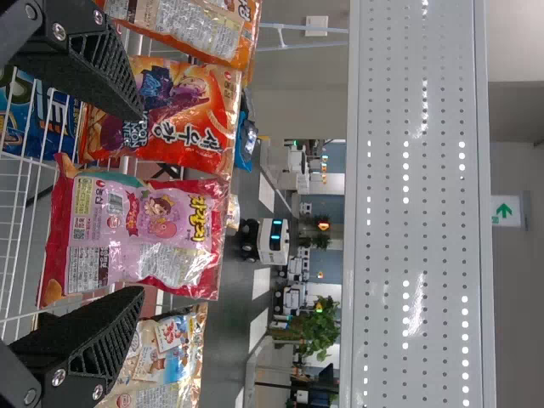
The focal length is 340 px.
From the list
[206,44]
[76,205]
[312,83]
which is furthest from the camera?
[312,83]

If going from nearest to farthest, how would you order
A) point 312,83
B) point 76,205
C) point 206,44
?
point 76,205 < point 206,44 < point 312,83

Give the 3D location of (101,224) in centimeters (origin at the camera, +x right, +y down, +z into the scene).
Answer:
(-19.6, 2.6, 37.5)

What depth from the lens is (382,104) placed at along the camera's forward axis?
0.480 metres

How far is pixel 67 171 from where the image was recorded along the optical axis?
38.0 cm

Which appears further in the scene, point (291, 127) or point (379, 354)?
point (291, 127)

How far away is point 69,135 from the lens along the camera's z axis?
471 millimetres

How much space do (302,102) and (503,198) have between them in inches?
60.86

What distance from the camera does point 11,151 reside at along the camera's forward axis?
444 millimetres

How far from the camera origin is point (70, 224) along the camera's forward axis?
0.367 m

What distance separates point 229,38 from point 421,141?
0.311 meters

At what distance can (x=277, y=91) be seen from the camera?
1.857 m

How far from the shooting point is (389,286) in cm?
44.4

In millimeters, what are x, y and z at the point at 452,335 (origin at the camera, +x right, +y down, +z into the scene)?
(226, 171, 425)

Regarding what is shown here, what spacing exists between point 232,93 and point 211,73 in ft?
0.131

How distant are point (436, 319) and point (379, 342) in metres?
0.080

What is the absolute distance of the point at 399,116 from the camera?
47.4 centimetres

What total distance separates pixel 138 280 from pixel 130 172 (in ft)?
0.633

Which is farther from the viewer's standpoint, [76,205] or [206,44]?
[206,44]

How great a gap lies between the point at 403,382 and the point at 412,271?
140 mm

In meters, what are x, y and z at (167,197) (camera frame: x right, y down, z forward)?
(-0.139, -0.006, 0.428)

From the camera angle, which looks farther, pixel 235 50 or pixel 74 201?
pixel 235 50

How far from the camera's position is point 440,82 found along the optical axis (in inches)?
18.62
